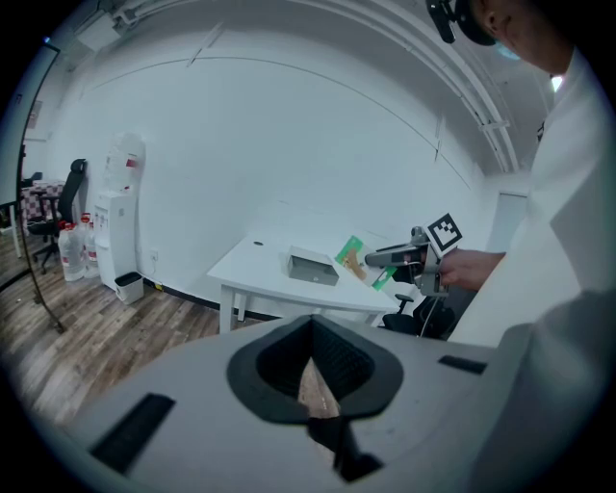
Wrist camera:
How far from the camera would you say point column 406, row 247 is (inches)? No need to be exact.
10 inches
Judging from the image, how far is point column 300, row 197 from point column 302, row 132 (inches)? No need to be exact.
19 inches
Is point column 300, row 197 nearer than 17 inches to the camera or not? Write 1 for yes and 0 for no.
0
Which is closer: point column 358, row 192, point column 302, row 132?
point column 302, row 132
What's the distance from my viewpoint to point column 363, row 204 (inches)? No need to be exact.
42 inches
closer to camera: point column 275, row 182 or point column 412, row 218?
point column 275, row 182
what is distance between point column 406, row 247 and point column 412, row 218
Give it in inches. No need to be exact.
48 inches
